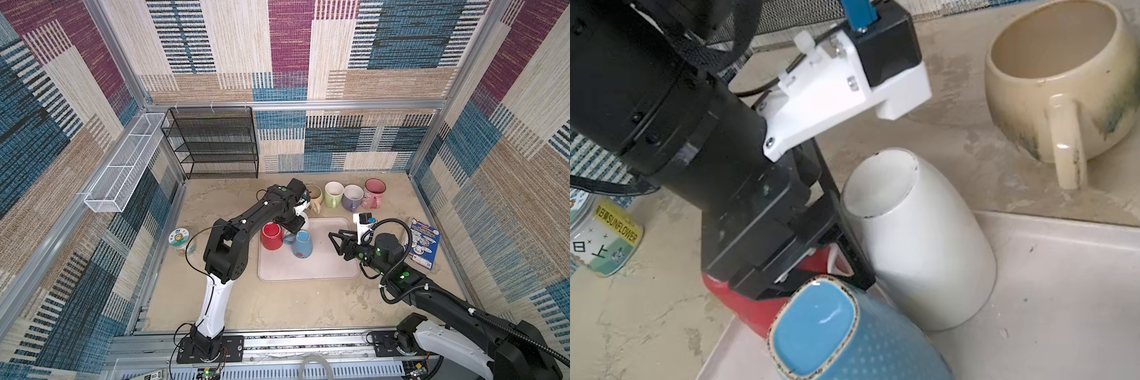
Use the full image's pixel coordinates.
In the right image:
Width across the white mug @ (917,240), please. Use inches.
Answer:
2.8 inches
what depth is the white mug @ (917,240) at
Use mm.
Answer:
266 millimetres
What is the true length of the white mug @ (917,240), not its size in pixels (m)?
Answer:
0.120 metres
